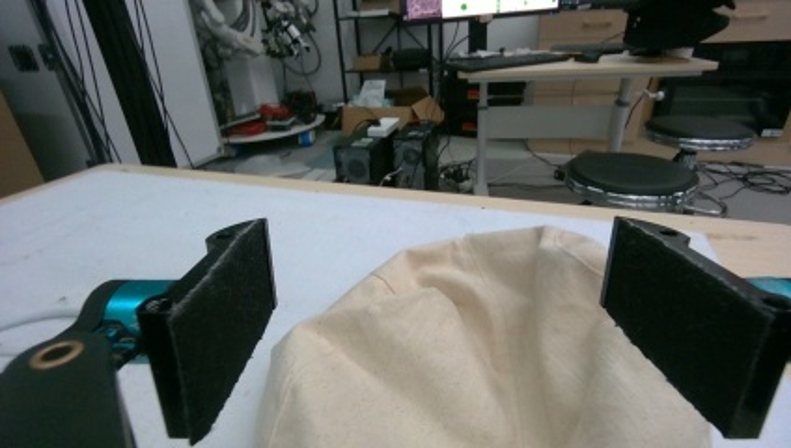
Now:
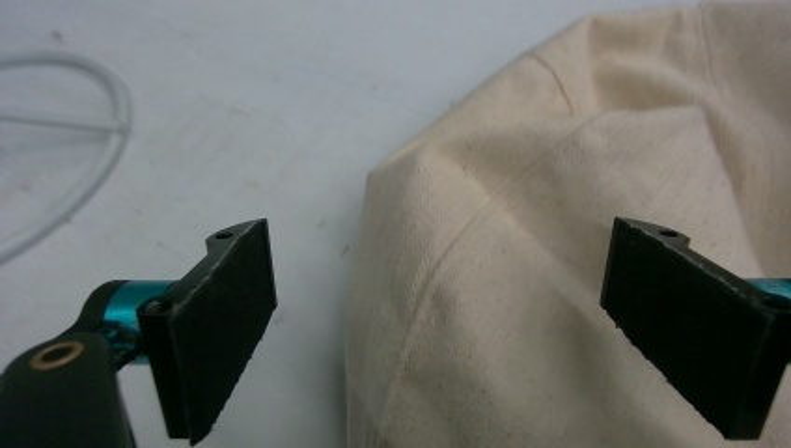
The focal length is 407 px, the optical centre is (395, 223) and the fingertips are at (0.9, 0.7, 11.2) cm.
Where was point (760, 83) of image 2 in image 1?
[498, 272]
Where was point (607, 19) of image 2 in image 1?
[415, 250]
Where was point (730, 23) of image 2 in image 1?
[477, 244]
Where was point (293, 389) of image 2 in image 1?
out of view
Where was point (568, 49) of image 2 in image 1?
[393, 268]
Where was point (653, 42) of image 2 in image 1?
[445, 258]
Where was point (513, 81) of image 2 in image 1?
[362, 289]
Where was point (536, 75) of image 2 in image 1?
[374, 284]
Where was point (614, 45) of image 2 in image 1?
[425, 262]
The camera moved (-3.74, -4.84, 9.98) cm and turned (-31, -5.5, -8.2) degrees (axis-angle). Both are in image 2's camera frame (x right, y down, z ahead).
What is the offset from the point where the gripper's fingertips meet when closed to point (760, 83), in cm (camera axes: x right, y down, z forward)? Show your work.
Match in image 1: (498, 272)
Lens distortion: small
With the camera's turn undone = (498, 272) rotated by (31, 5.5, 8.2) degrees = (560, 59)
Shift in x = 560 − 760 = -200 px
Pixels from centre = 560 − 395 = 165 px
Depth = (focal length × move right − pixels from centre × move ahead) ÷ shift = (407 × (-3.74) − 165 × 9.98) ÷ (-200) = (-1522.18 − 1646.7) ÷ (-200) = -3168.88 ÷ (-200) = 15.8 cm
Right of the camera = (x − centre x) × depth ÷ focal length = (760 − 395) × 15.8 ÷ 407 = 14.2 cm
Down from the camera = (y − centre y) × depth ÷ focal length = (83 − 223) × 15.8 ÷ 407 = -5.4 cm
From the fingertips = (right, down, depth) − fingertips = (14.2, -5.4, 15.8) − (0.9, 0.7, 11.2) = (13.3, -6.1, 4.6) cm
Between the fingers? no
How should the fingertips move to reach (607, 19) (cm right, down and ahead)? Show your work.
Match in image 1: (415, 250)
Lens distortion: small
With the camera's turn undone = (415, 250) rotated by (31, 5.5, 8.2) degrees = (473, 20)
Shift in x = 473 − 607 = -134 px
Pixels from centre = 473 − 395 = 78 px
Depth = (focal length × move right − pixels from centre × move ahead) ÷ shift = (407 × (-3.74) − 78 × 9.98) ÷ (-134) = (-1522.18 − 778.44) ÷ (-134) = -2300.62 ÷ (-134) = 17.2 cm
Right of the camera ≈ 9.1 cm
Down from the camera ≈ -8.7 cm
From the fingertips = (right, down, depth) − fingertips = (9.1, -8.7, 17.2) − (0.9, 0.7, 11.2) = (8.2, -9.4, 6.0) cm
Between the fingers? no
